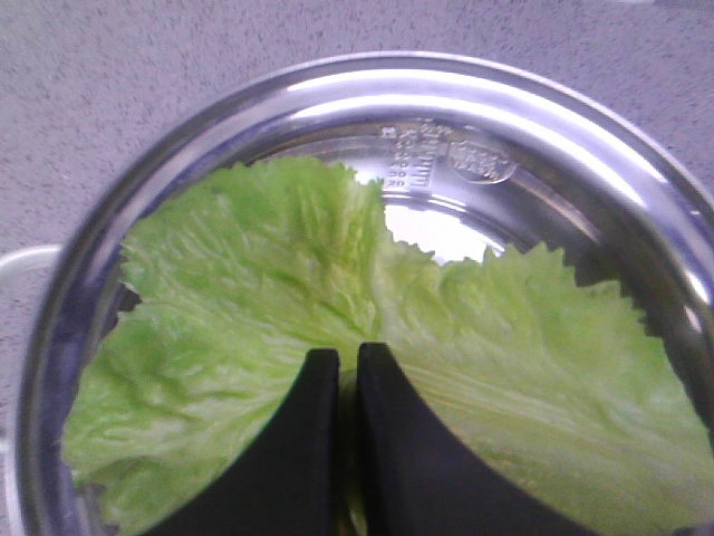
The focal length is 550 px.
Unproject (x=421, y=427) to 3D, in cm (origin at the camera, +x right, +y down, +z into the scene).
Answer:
(1.2, 2.8, 8.4)

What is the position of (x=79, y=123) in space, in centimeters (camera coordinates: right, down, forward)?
(-16.1, -7.4, 33.8)

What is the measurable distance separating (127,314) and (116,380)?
0.056 feet

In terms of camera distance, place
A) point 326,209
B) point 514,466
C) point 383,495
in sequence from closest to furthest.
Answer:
1. point 383,495
2. point 514,466
3. point 326,209

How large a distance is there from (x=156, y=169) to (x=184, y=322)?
0.086 meters

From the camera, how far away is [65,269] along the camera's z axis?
0.628ft

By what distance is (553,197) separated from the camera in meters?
0.228

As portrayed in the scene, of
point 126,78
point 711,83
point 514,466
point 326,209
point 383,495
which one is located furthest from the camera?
point 711,83

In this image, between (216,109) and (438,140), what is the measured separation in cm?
9.1

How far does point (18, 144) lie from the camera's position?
1.106ft

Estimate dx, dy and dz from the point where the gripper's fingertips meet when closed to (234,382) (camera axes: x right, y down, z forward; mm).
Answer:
(-26, 2, 11)

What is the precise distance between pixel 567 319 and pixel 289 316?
0.226 feet

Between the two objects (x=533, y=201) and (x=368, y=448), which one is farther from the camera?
(x=533, y=201)

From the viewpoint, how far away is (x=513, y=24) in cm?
39.7

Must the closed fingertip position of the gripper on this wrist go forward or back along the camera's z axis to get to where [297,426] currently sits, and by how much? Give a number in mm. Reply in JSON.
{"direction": "back", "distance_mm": 37}

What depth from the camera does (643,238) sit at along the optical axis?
20.7cm

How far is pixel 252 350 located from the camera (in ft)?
0.441

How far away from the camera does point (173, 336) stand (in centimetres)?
13.9

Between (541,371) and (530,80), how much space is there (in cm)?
13.0

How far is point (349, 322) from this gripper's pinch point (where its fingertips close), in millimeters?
19

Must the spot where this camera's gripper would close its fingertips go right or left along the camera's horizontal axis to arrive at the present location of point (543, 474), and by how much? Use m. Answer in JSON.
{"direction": "right", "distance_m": 0.043}

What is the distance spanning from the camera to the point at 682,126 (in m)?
0.367

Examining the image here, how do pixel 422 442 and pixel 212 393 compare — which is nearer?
pixel 422 442

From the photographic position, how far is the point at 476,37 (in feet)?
1.275

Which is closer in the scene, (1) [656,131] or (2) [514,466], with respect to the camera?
(2) [514,466]

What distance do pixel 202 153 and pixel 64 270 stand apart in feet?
0.209

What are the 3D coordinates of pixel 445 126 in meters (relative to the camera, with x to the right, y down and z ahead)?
(0.042, -0.049, 0.226)
